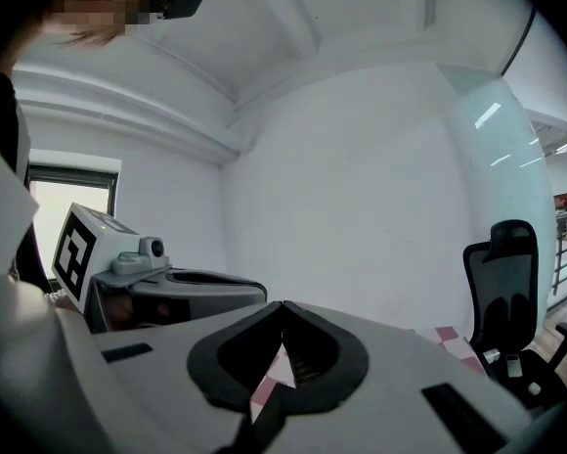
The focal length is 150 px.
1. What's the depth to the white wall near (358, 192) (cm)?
91.7 centimeters
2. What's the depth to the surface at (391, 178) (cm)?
80.9 centimeters
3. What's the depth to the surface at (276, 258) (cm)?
123.8 centimeters
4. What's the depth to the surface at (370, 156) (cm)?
86.2 centimeters
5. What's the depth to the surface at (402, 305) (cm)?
78.1 centimeters
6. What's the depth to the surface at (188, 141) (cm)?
104.7 centimeters
